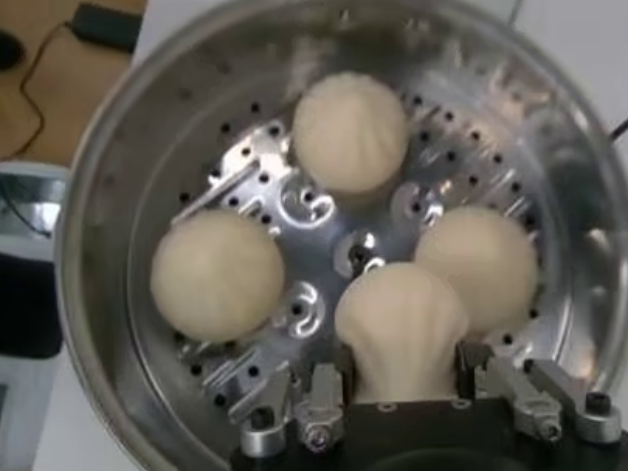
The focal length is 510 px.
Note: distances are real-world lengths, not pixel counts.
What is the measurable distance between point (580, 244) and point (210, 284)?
0.712 ft

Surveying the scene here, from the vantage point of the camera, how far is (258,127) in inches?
13.87

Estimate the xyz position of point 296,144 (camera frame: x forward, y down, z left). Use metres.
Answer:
(0.313, -0.055, 0.009)

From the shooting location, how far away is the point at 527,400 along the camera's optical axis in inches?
5.89

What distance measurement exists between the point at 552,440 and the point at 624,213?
0.179 metres

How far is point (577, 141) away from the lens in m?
0.288

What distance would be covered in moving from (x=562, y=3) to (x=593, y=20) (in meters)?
0.039

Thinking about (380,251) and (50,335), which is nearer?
(380,251)

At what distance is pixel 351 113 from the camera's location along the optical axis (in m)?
0.294

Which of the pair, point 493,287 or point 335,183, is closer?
point 493,287

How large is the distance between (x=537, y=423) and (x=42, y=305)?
3.259 ft

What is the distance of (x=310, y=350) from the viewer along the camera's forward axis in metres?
0.314

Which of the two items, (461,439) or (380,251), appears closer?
(461,439)

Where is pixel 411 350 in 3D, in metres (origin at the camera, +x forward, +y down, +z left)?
(0.219, 0.050, -0.043)

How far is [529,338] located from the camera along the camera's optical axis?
0.302 metres

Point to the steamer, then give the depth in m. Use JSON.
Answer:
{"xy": [112, 177], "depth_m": 0.295}

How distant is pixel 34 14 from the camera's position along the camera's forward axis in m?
1.499

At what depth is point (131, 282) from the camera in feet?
1.042
